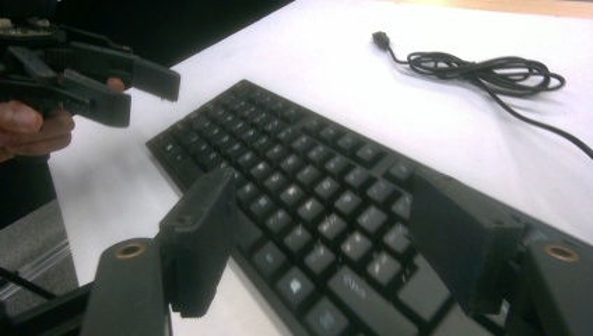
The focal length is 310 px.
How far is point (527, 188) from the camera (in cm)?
19.0
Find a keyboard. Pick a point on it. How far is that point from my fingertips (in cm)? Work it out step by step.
Where the fingertips would meet: at (320, 185), depth ≈ 11.2 cm
Keyboard: at (334, 266), depth ≈ 16.3 cm
Ahead = object depth - fingertip depth = 16.3 - 11.2 = 5.1 cm
Right of the fingertips ≈ 1.2 cm
Down from the fingertips ≈ 4.6 cm
Straight-line distance = √(ahead² + right² + down²) = √(5.1² + 1.2² + 4.6²) = 7.0 cm
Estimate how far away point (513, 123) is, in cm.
23.1
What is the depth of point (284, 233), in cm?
18.7
